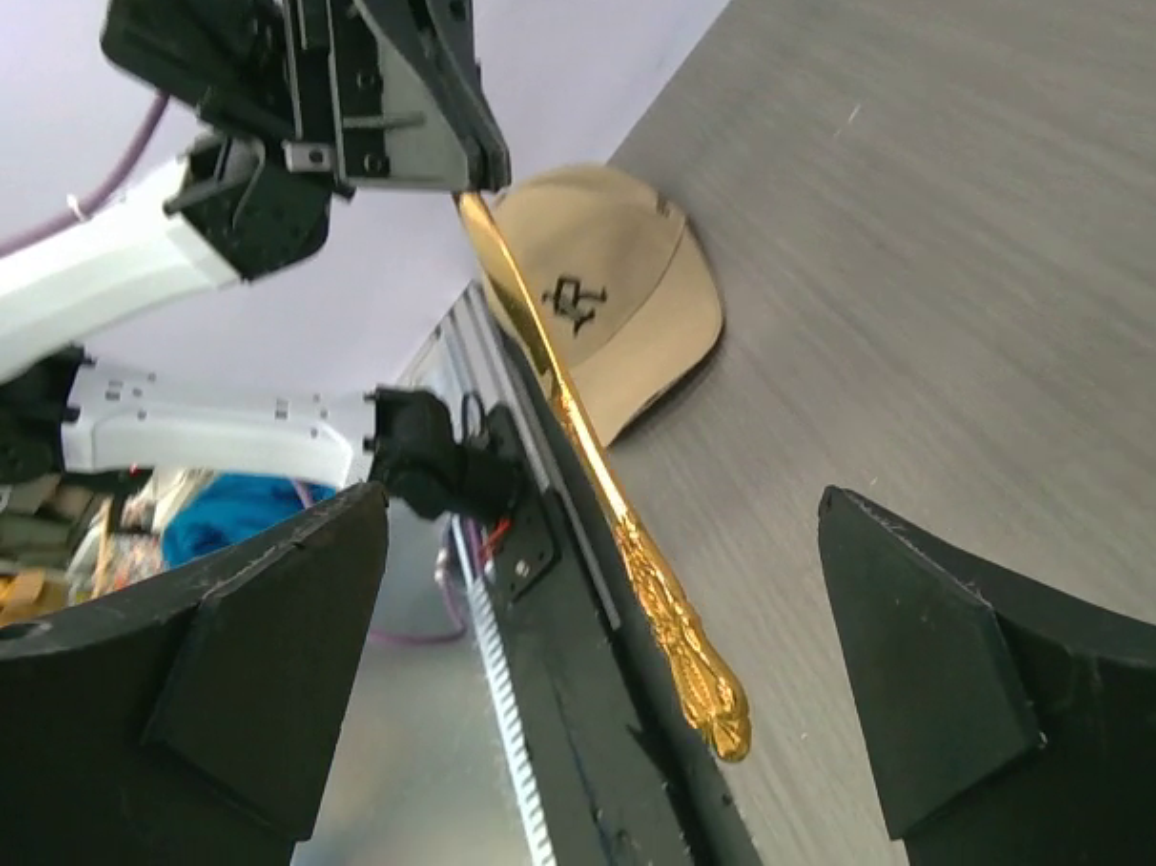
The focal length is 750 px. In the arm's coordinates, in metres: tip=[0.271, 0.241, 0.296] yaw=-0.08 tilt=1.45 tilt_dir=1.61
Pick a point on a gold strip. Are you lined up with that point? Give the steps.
Gold strip: pixel (710, 689)
Going straight down, the gripper lands at: (1053, 686)
Error right in the picture ≈ -0.024 m
Error up in the picture ≈ -0.026 m
Picture right, in the arm's axes = (cos(yaw), sin(yaw)) = (cos(-0.08), sin(-0.08)) = (0.997, -0.080)
Picture up, in the arm's axes = (-sin(yaw), cos(yaw)) = (0.080, 0.997)
Move = error right × picture right + error up × picture up = -0.024 × (0.997, -0.080) + (-0.026) × (0.080, 0.997) = (-0.026, -0.024) m
Goal = tip + move = (0.271, 0.241) + (-0.026, -0.024) = (0.245, 0.217) m
Length of the move = √((-0.026)² + (-0.024)²) = 0.035 m
Lined up (within 0.02 m)? 0.035 ≥ 0.02, so no
